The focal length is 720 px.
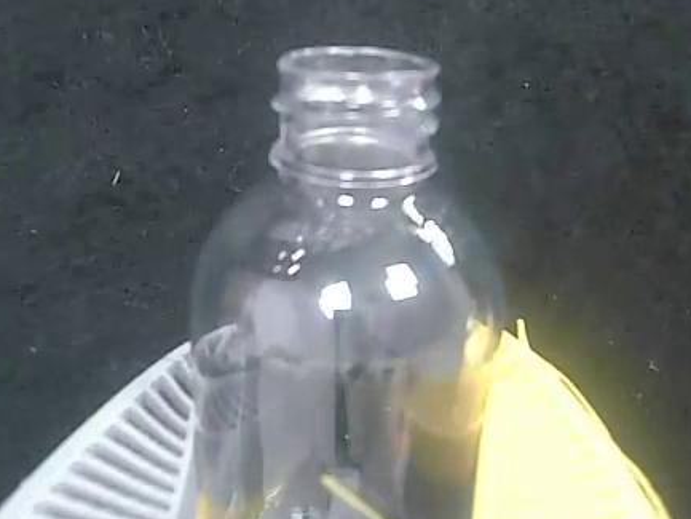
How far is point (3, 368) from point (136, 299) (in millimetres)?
33

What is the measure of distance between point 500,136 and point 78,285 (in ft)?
0.388

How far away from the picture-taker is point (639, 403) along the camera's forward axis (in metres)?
0.212

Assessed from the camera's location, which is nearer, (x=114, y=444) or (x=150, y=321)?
(x=114, y=444)

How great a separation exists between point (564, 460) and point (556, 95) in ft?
0.445

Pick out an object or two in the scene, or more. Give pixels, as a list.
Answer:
- bottle (353, 192)

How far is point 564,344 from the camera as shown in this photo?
0.207 metres

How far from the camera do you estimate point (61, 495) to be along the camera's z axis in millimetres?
91

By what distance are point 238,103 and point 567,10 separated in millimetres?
100

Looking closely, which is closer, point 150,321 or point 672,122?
point 150,321

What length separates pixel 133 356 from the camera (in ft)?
0.588

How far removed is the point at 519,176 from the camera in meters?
0.204

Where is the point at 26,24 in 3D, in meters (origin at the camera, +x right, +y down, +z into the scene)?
(-0.078, -0.057, 0.177)

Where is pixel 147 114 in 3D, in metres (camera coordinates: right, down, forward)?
(-0.050, -0.037, 0.183)

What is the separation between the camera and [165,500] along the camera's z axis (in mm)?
95

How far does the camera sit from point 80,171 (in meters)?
0.178

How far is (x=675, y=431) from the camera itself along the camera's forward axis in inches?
8.42

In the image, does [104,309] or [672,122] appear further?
[672,122]
